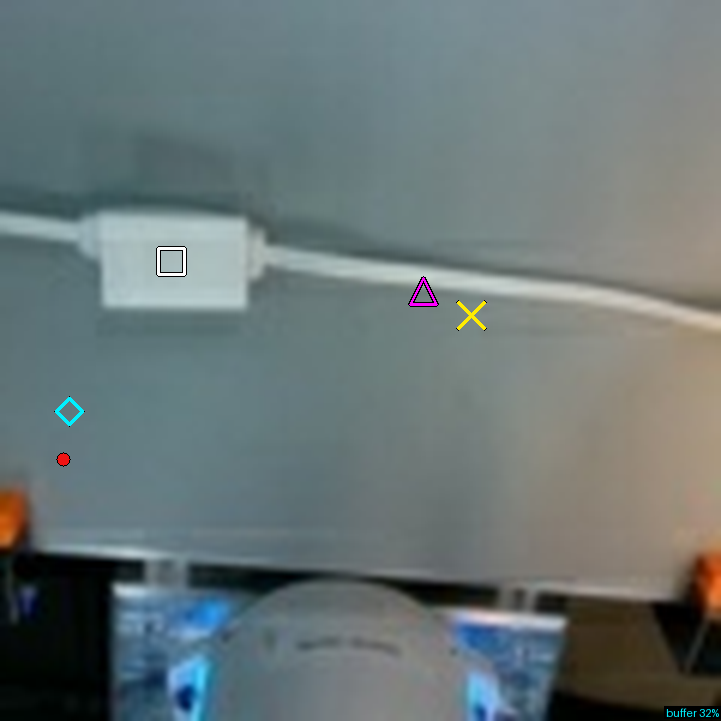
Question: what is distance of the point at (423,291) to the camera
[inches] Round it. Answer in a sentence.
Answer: The distance from the camera to the point at (423,291) is 12 inches.

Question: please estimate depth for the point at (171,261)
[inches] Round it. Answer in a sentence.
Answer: The scene depth at the point at (171,261) is 11 inches.

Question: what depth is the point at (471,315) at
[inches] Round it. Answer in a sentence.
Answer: The distance from the camera to the point at (471,315) is 13 inches.

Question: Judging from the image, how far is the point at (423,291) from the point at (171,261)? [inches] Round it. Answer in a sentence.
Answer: A string stretched from the point at (423,291) to the point at (171,261) would measure 3 inches.

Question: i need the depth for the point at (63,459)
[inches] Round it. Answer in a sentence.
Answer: In camera coordinates, the point at (63,459) has a depth of 13 inches.

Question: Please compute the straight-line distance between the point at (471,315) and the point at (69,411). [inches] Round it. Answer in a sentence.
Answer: The point at (471,315) and the point at (69,411) sit about 6 inches from each other.

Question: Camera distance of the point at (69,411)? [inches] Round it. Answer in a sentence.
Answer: The distance between the lens and the point at (69,411) is 13 inches.

